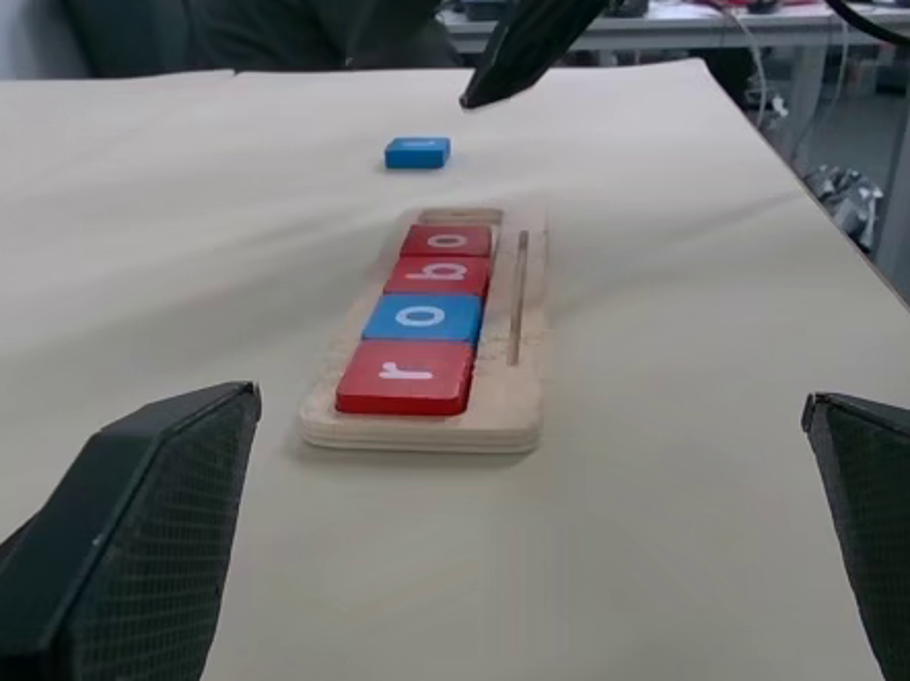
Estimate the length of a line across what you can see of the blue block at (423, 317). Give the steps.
Actual span ≈ 3.2 cm
Opposite edges: (372, 316), (481, 319)
Span in pixels = √((481 - 372)² + (319 - 316)²) = 109 px
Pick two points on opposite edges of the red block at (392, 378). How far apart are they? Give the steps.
Actual span ≈ 3.3 cm
Opposite edges: (342, 378), (470, 378)
Span in pixels = 470 - 342 = 128 px
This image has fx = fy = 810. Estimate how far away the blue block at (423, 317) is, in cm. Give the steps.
Depth = focal length · actual span / span in pixels = 810 · 3.2 / 109 = 23.8 cm
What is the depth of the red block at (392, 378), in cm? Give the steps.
Depth = focal length · actual span / span in pixels = 810 · 3.3 / 128 = 20.9 cm
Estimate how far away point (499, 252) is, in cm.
29.2
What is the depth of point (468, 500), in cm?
18.1
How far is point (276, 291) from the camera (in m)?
0.284
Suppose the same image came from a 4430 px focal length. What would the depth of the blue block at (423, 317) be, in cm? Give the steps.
Depth = focal length · actual span / span in pixels = 4430 · 3.2 / 109 = 130.1 cm
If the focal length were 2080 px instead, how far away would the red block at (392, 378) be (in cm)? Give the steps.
Depth = focal length · actual span / span in pixels = 2080 · 3.3 / 128 = 53.6 cm
